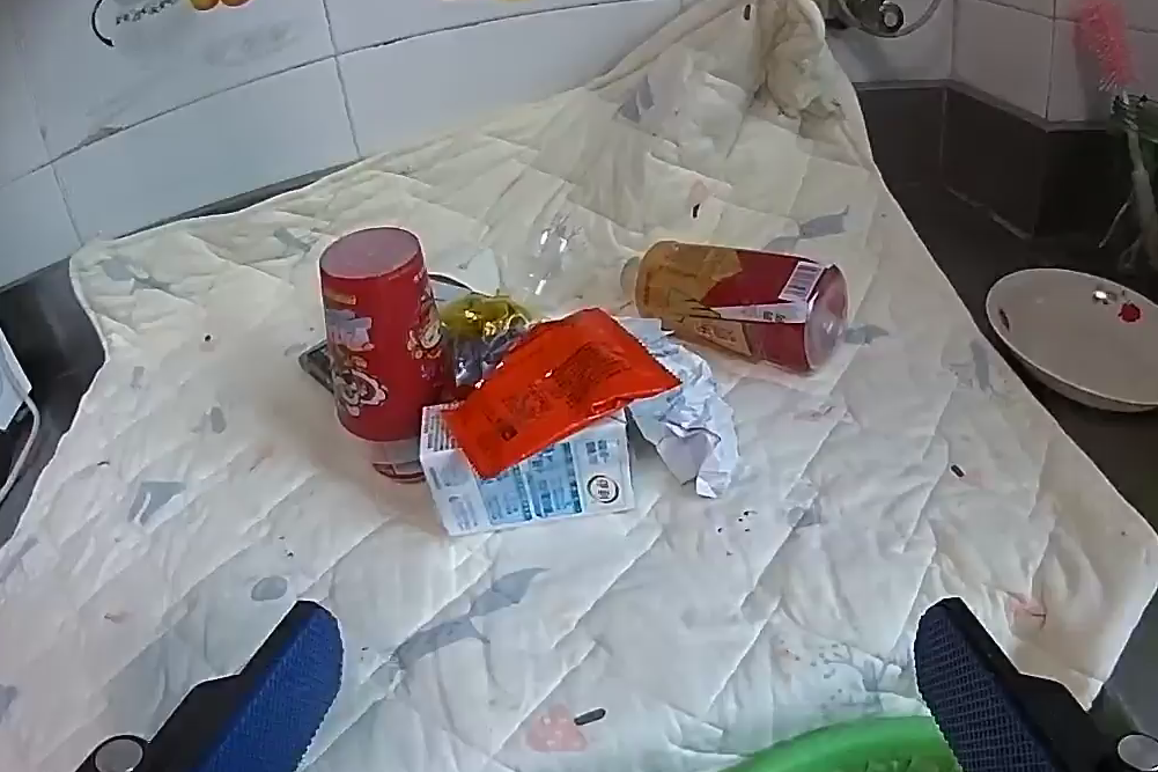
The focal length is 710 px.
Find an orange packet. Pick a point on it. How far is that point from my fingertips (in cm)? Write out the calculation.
Where the fingertips would meet: at (628, 603), depth ≈ 12.9 cm
Orange packet: at (576, 368), depth ≈ 36.5 cm
Forward = object depth - fingertip depth = 36.5 - 12.9 = 23.6 cm
Right of the fingertips ≈ -2.5 cm
Down from the fingertips ≈ -5.6 cm
Distance = √(forward² + right² + down²) = √(23.6² + (-2.5)² + (-5.6)²) = 24.4 cm
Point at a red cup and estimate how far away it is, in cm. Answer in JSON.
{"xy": [383, 326], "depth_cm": 35.5}
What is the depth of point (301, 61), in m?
0.550
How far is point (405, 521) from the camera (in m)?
0.402
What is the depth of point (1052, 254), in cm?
60.7
